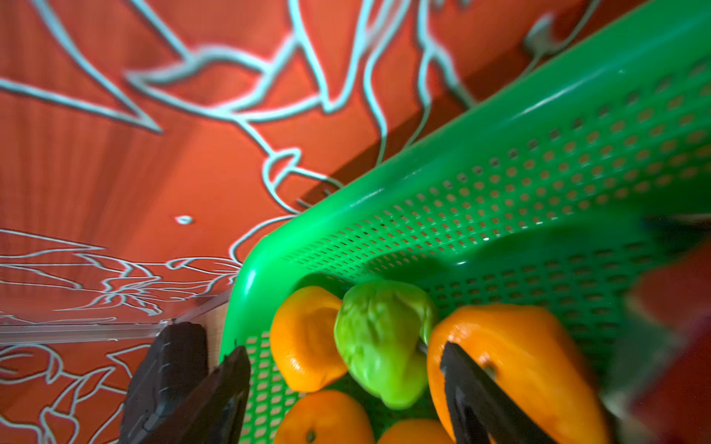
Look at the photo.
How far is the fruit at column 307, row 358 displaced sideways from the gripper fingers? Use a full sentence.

The lateral move that lines the hand up with the fruit at column 307, row 358 is 3.1cm to the left.

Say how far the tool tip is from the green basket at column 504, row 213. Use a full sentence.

The green basket lies roughly 11.9cm from the fingertips.

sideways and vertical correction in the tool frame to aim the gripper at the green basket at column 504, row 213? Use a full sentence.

To center the green basket at column 504, row 213 on the tool axis, the gripper moves 9.2cm to the right and 2.4cm up.

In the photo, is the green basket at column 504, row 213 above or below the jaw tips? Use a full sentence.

In the photo, the green basket at column 504, row 213 is above the jaw tips.

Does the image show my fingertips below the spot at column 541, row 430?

No.

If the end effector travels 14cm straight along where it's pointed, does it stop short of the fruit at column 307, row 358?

No.

